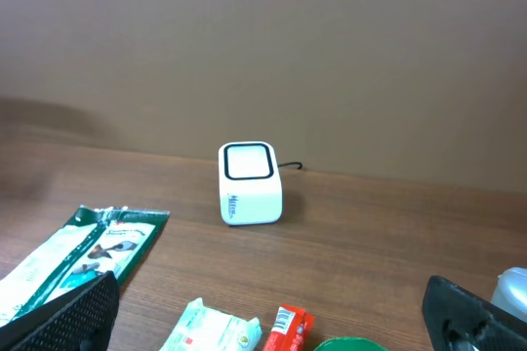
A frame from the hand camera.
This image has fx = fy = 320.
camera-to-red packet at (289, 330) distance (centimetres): 26
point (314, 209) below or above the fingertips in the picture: above
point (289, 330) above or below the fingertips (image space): below
